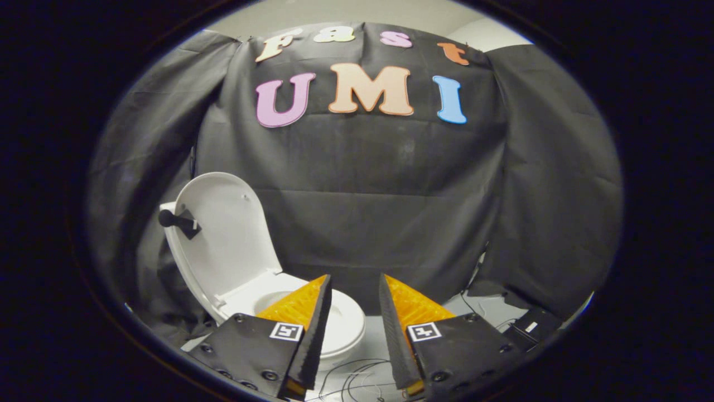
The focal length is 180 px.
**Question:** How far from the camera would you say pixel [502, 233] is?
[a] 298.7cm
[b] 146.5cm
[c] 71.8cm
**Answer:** [c]

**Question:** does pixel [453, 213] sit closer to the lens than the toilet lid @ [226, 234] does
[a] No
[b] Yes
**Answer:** [a]

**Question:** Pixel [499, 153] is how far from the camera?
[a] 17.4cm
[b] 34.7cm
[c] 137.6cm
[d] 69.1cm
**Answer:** [d]

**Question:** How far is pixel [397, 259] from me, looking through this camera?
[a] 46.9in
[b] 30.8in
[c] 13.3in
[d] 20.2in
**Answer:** [b]

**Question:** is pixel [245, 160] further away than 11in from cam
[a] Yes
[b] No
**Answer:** [a]

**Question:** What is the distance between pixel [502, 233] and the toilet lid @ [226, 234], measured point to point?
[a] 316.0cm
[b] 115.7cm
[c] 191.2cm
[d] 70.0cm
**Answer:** [b]

